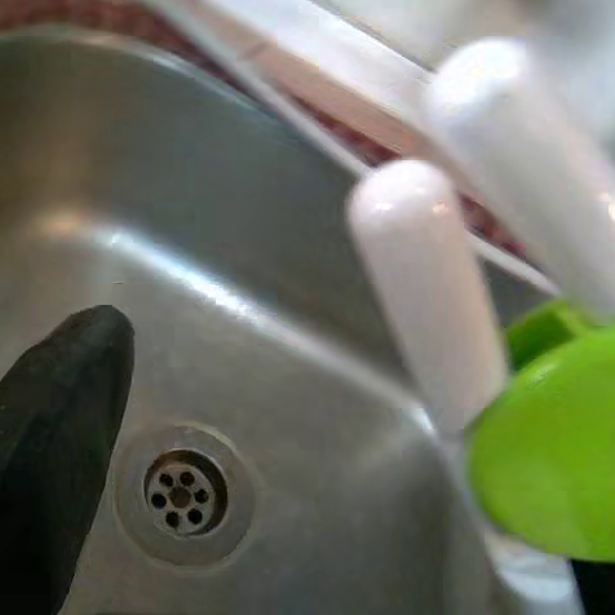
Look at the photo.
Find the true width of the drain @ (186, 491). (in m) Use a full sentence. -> To grasp the drain @ (186, 491), the gripper must open about 0.050 meters.
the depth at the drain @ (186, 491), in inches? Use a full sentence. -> Seen from the camera, the drain @ (186, 491) lies at a depth of 12.4 inches.
